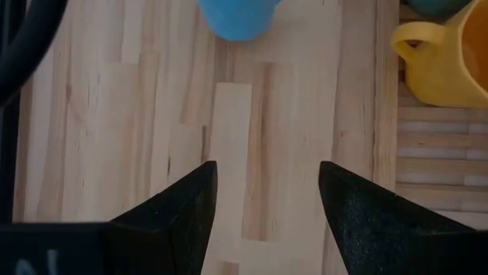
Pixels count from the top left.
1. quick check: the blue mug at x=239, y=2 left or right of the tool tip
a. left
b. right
a. left
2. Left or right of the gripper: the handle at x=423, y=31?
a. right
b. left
a. right
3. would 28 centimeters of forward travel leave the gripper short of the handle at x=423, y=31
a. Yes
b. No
b. No
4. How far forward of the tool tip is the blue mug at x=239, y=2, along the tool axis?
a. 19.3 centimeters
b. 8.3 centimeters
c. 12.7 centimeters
c. 12.7 centimeters
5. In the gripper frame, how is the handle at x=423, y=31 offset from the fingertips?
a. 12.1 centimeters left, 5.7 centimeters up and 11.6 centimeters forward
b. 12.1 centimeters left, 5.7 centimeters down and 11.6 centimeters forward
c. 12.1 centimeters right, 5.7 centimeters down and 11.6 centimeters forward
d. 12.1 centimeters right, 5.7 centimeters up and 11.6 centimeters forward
d. 12.1 centimeters right, 5.7 centimeters up and 11.6 centimeters forward
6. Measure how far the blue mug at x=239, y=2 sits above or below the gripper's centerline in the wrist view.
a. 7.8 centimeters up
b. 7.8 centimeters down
a. 7.8 centimeters up
